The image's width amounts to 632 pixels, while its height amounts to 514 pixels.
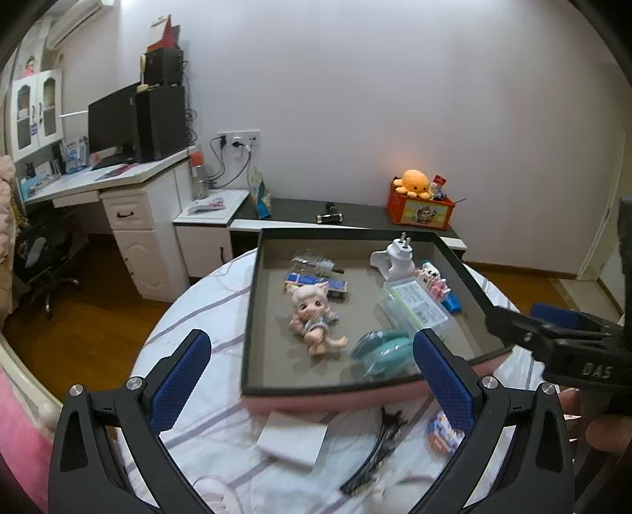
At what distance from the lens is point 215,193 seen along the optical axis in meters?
1.254

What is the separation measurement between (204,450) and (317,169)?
4.222ft

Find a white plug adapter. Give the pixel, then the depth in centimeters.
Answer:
(396,260), 31.7 centimeters

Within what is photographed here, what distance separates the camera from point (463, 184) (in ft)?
4.018

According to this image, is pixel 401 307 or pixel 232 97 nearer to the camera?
pixel 401 307

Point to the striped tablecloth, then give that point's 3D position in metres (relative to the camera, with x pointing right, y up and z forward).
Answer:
(205, 316), at (-0.127, -0.068, 0.270)

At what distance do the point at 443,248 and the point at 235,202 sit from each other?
1081mm

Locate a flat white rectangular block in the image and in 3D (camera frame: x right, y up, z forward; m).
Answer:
[292,436], at (-0.014, -0.140, 0.156)

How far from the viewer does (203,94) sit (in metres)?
0.996

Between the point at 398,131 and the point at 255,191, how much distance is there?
808 millimetres

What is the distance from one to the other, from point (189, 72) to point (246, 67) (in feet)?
1.098

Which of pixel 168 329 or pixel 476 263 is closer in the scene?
pixel 168 329

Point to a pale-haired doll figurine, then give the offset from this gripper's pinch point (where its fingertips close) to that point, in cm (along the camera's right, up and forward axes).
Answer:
(311, 316), offset (0.2, -2.2, 11.0)

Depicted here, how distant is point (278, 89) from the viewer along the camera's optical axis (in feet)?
3.293

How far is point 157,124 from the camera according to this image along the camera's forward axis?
82.3cm

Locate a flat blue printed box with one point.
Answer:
(316,281)

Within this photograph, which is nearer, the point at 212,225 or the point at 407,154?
the point at 212,225

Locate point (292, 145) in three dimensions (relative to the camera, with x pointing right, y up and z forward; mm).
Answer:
(-94, 603, 1181)

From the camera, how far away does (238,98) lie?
1026 millimetres

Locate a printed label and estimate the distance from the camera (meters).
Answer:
(414,310), 0.254 meters

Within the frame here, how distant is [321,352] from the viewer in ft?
0.754

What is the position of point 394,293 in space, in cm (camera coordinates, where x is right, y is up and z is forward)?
(10.0, -4.0, 27.4)

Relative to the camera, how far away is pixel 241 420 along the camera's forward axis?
177 mm
